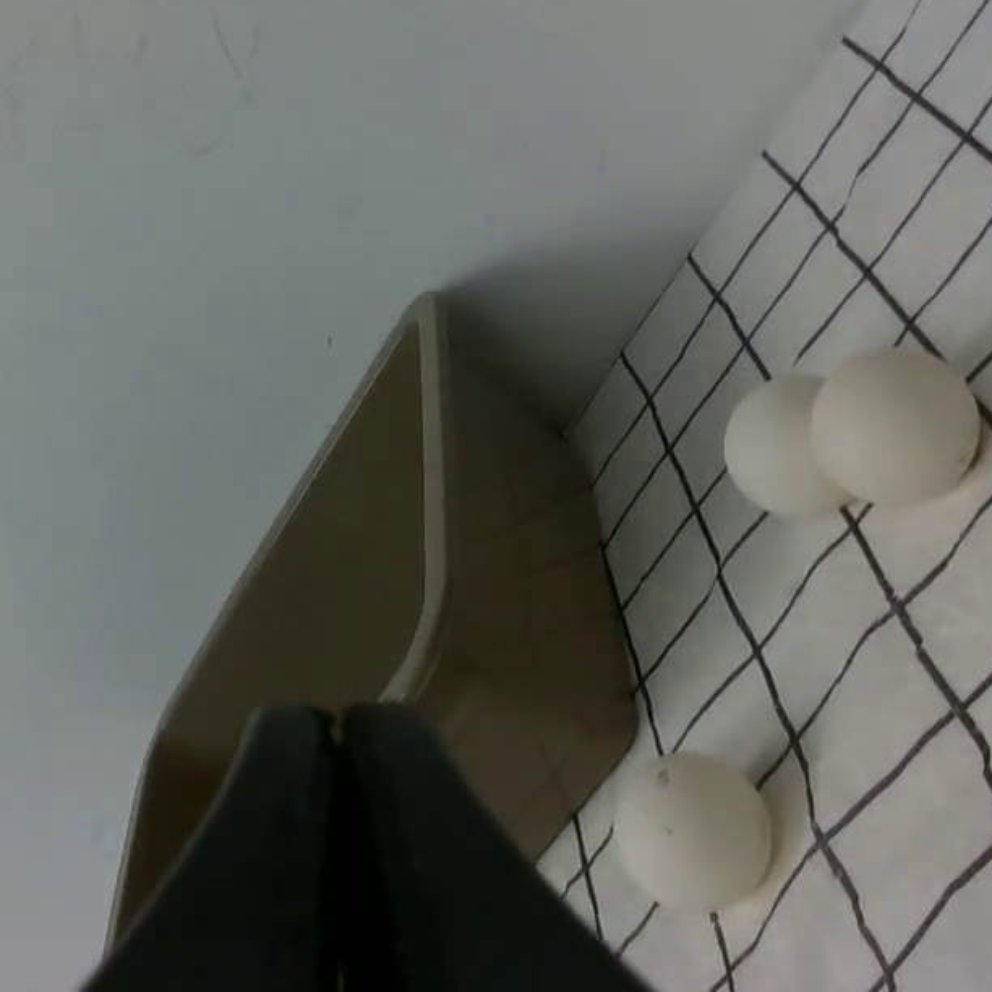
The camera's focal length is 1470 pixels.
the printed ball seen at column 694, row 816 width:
40 millimetres
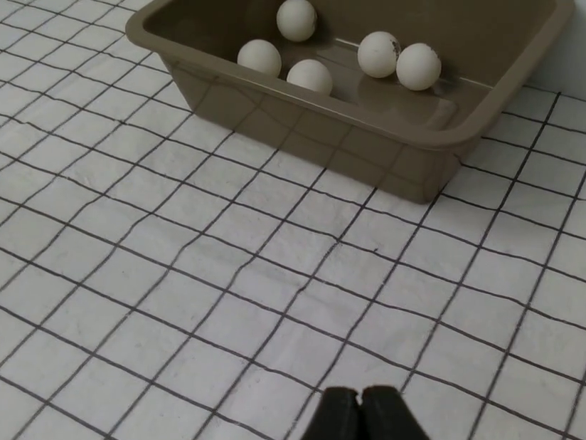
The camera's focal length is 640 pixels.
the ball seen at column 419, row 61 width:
40 millimetres
